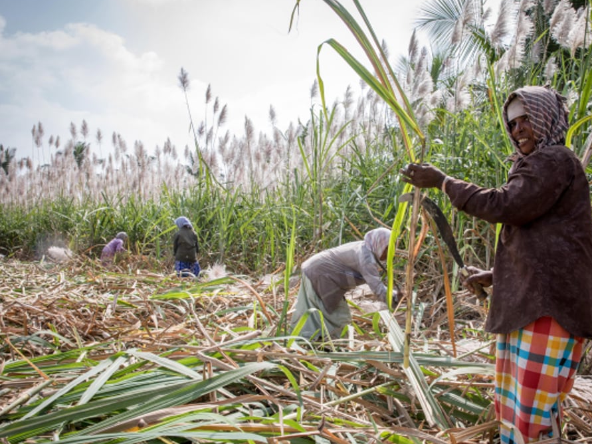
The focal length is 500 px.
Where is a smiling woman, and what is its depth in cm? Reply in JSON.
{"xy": [532, 268], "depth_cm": 187.4}
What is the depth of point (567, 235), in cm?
186.0
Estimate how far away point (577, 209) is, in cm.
188.1
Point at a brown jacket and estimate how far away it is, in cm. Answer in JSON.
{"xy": [539, 242], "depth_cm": 187.3}
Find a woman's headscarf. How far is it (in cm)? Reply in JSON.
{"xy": [540, 114], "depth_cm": 187.4}
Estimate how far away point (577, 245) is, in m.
1.86
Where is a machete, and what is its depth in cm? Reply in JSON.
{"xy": [446, 238], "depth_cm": 197.1}
